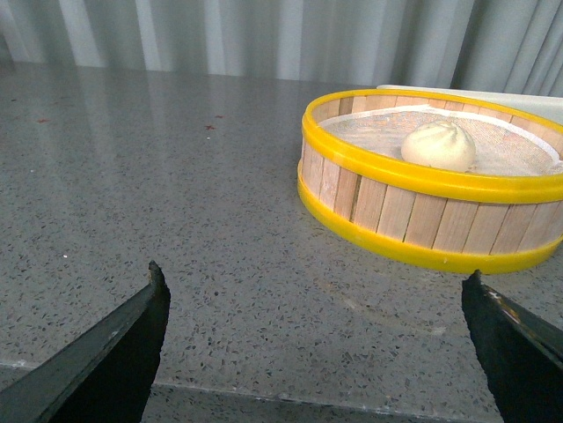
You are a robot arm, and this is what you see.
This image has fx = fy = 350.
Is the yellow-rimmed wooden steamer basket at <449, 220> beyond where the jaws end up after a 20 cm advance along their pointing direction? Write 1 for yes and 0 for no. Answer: 0
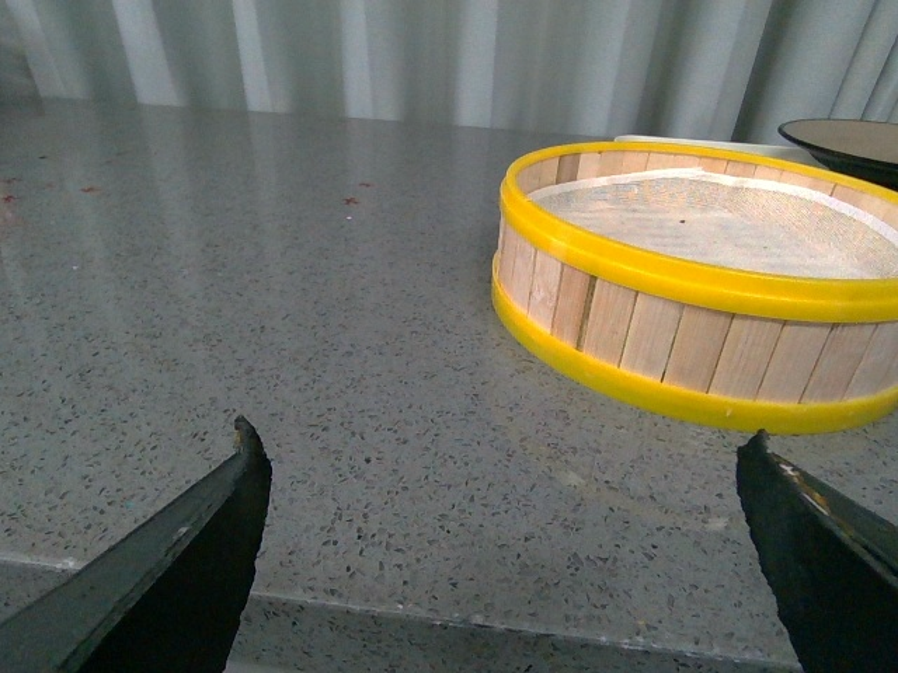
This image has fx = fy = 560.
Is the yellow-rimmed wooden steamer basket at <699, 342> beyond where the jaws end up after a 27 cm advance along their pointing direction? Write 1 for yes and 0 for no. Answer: 0
